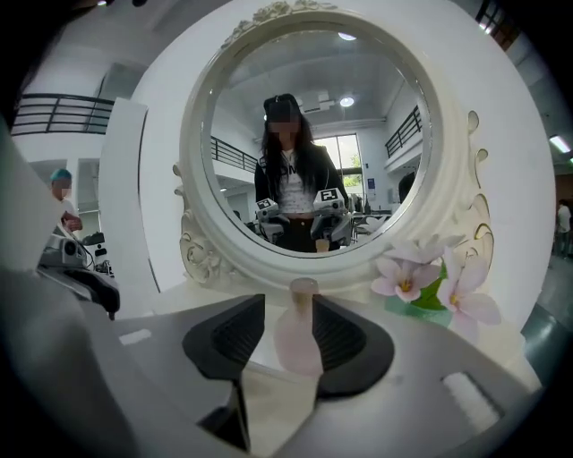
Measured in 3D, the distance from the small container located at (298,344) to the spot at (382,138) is 6775 millimetres.
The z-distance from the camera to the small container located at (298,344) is 160 millimetres.
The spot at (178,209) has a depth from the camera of 325 millimetres.
